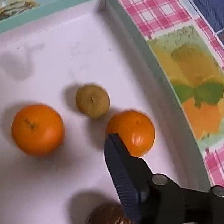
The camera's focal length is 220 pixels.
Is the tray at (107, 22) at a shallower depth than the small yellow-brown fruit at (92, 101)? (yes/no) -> no
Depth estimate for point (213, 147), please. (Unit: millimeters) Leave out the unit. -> 179
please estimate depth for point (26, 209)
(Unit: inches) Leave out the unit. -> 6.0
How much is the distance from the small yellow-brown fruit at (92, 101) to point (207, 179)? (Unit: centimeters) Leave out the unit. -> 10.5
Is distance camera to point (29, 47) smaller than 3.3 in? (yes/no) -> no
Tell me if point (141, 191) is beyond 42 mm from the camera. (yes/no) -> yes
